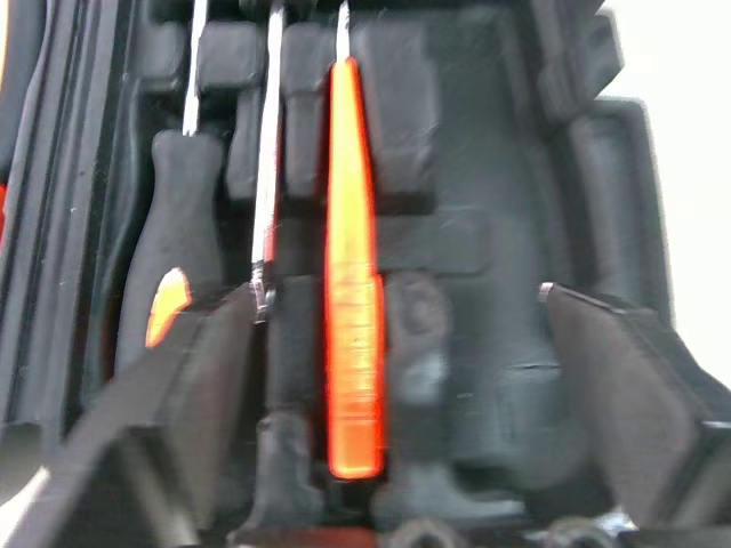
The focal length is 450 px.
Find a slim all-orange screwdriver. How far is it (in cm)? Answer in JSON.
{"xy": [352, 297], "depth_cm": 10.4}
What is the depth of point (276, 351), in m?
0.110
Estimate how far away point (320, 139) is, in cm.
12.1
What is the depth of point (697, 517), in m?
0.062
